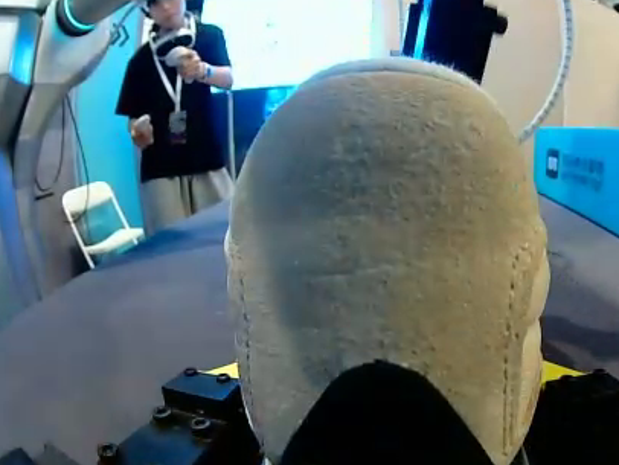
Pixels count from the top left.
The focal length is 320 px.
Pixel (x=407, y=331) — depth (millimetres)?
about 56 mm
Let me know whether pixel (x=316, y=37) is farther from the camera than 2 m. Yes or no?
no
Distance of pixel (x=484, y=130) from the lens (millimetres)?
about 55 mm
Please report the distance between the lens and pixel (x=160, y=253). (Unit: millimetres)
about 357 mm
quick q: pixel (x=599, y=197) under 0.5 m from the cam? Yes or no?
yes
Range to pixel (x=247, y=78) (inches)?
about 67.2 in
